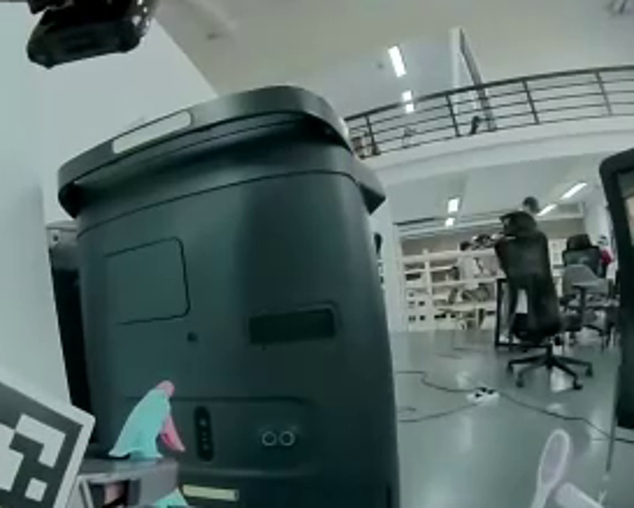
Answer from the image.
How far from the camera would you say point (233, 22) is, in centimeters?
512.0 cm.
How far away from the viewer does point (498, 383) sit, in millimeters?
2469 mm.
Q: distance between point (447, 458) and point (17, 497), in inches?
73.8 in.
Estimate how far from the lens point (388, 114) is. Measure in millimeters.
5573 mm.
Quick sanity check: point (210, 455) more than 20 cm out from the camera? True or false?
True.
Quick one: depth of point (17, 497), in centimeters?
8.4 cm.
